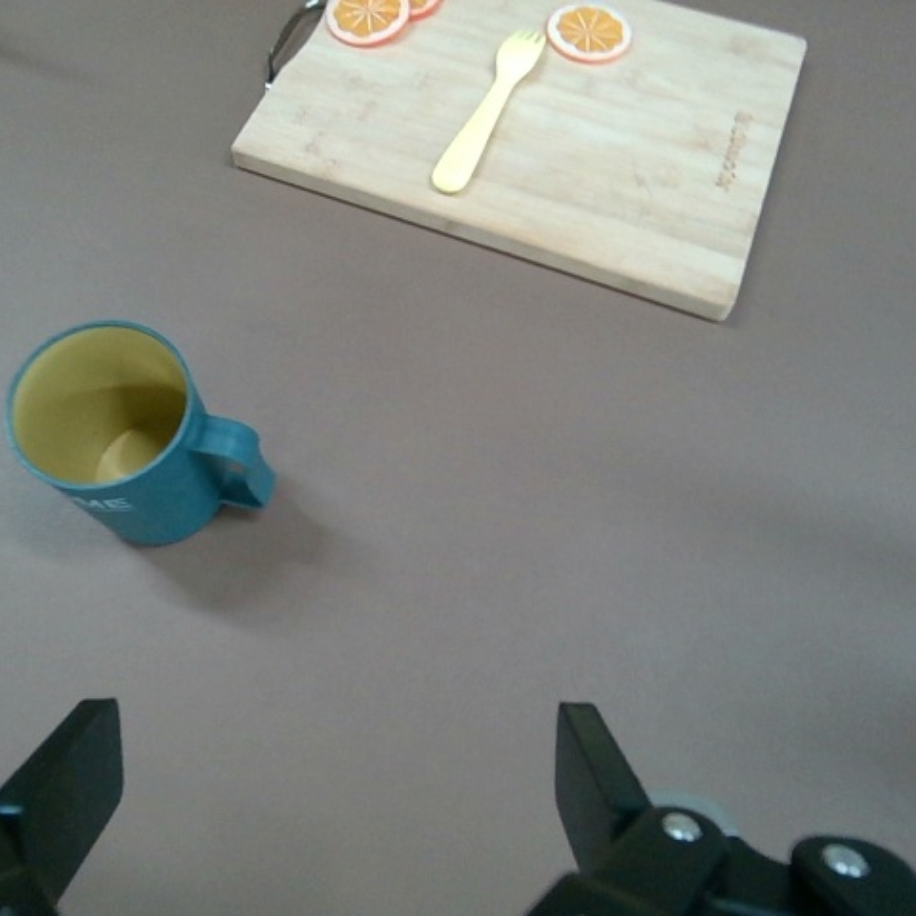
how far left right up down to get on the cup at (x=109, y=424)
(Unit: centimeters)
left by 13.5 cm; up by 6.4 cm
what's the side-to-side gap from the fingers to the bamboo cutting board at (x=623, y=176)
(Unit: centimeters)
right by 16.0 cm
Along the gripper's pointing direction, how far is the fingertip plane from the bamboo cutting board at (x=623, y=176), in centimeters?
32.1 cm
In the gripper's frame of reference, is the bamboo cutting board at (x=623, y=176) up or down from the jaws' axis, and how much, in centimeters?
up by 21.8 cm
